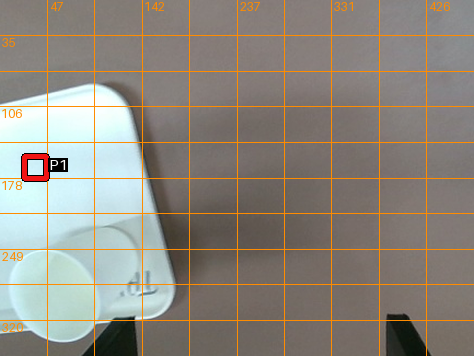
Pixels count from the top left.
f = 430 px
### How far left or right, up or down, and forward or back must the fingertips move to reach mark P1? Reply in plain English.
Go 22.5 centimetres to the left, 3.4 centimetres up and 23.9 centimetres forward.

